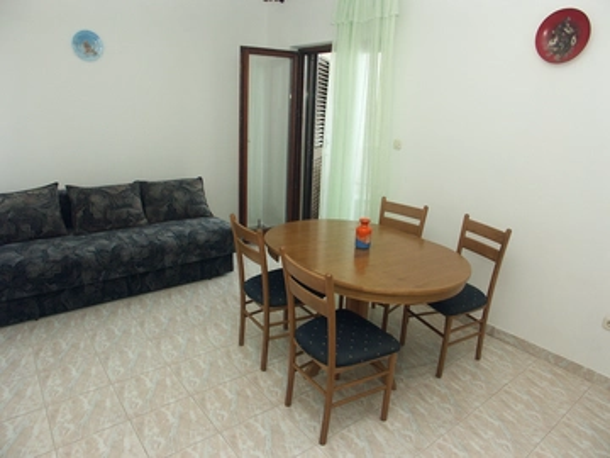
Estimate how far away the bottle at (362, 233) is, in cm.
286.3
